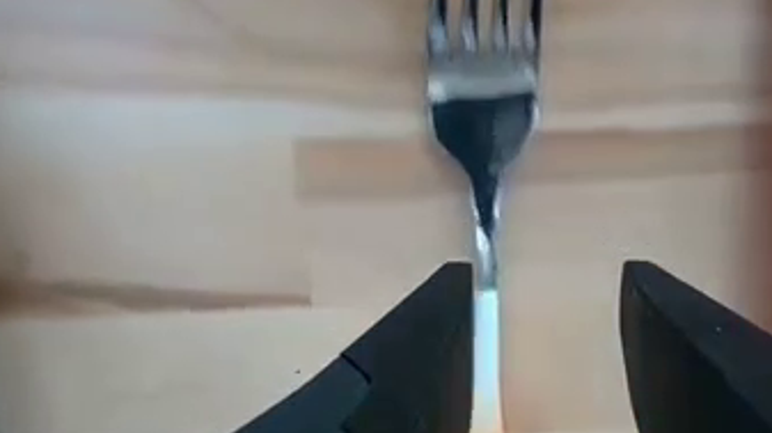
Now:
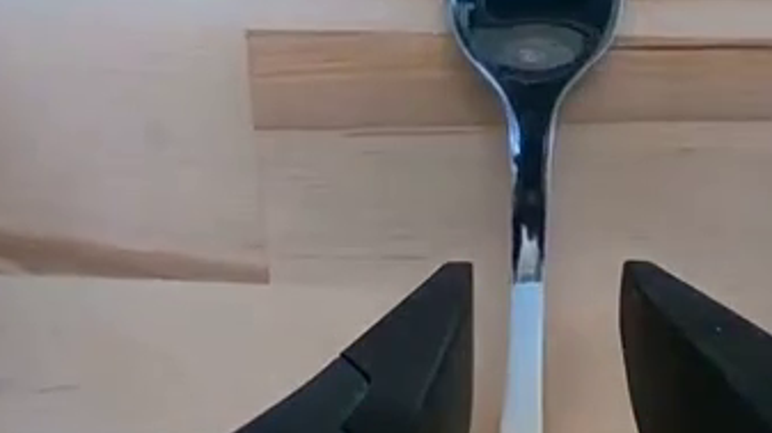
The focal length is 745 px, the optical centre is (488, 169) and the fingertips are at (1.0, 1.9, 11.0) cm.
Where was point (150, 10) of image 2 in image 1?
[223, 129]
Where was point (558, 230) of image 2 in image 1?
[504, 258]
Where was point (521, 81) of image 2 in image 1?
[478, 164]
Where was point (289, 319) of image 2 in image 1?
[326, 330]
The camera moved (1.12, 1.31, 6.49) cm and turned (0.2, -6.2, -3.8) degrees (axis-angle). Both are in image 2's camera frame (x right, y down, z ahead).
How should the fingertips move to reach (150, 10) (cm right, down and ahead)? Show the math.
In image 1: (223, 129)
Lens distortion: small
Corrected for the turn = (223, 129) rotated by (-0.2, 6.2, 3.8) degrees = (314, 119)
Parallax in x = 314 - 150 = 164 px
Pixels from centre = 314 - 488 = -174 px
Depth = (focal length · move right - pixels from centre · move ahead) / parallax = (745 · 1.12 - (-174) · 6.49) / 164 = (834.4 - (-1129.26)) / 164 = 1963.66 / 164 = 12.0 cm
Right of the camera = (x - centre x) · depth / focal length = (150 - 488) · 12.0 / 745 = -5.4 cm
Down from the camera = (y - centre y) · depth / focal length = (10 - 169) · 12.0 / 745 = -2.6 cm
From the fingertips = (right, down, depth) - fingertips = (-5.4, -2.6, 12.0) - (1.0, 1.9, 11.0) = (-6.4, -4.5, 1.0) cm
Would the fingertips close on that exact spot? no
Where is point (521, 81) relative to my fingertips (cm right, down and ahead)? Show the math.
In image 1: (478, 164)
Lens distortion: small
Corrected for the turn = (478, 164) rotated by (-0.2, 6.2, 3.8) degrees = (559, 169)
Parallax in y = 169 - 81 = 88 px
Pixels from centre = 169 - 169 = 0 px
Depth = (focal length · move down - pixels from centre · move ahead) / parallax = (745 · 1.31 - 0 · 6.49) / 88 = (975.95 - 0) / 88 = 975.95 / 88 = 11.1 cm
Right of the camera = (x - centre x) · depth / focal length = (521 - 488) · 11.1 / 745 = 0.5 cm
Down from the camera = (y - centre y) · depth / focal length = (81 - 169) · 11.1 / 745 = -1.3 cm
From the fingertips = (right, down, depth) - fingertips = (0.5, -1.3, 11.1) - (1.0, 1.9, 11.0) = (-0.5, -3.2, 0.1) cm
Would the fingertips close on that exact spot? no
